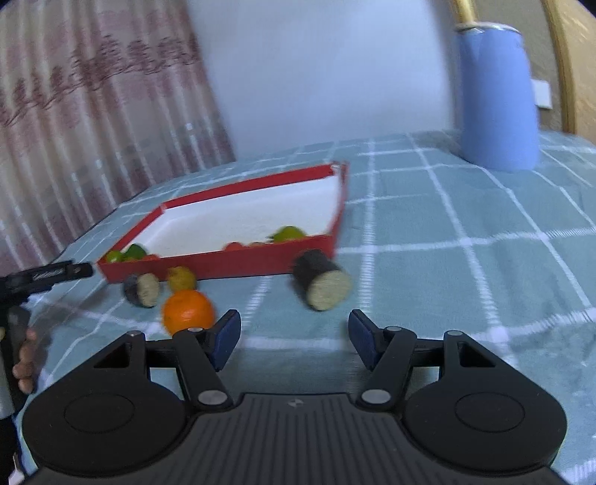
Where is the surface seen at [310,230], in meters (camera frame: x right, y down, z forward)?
(0.017, -0.019, 0.299)

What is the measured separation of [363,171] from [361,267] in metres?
0.246

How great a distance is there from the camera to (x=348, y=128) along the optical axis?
1083 mm

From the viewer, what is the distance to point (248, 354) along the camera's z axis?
6.97 inches

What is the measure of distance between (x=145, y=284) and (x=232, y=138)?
131.4 cm

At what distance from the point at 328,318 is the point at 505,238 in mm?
176

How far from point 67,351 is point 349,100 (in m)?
1.163

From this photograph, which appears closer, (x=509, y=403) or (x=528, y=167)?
(x=509, y=403)

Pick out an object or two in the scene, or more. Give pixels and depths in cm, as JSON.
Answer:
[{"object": "white floor", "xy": [248, 218], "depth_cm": 36.7}, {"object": "tall blue container", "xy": [497, 93], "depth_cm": 26.9}, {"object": "yellow-green fruit", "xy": [289, 234], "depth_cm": 24.1}, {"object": "small yellow pear-like fruit", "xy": [181, 278], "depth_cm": 24.4}]

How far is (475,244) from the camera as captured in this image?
0.206m

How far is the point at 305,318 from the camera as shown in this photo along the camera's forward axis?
0.195 metres

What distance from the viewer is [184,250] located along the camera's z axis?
0.334m

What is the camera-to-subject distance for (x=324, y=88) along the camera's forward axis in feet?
3.355

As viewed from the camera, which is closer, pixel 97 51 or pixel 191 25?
pixel 97 51

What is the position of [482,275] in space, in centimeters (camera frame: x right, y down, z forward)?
(14.2, 2.1, 17.5)

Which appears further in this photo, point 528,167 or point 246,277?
point 528,167

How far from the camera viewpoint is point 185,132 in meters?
1.256

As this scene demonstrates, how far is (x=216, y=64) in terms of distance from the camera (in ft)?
3.813
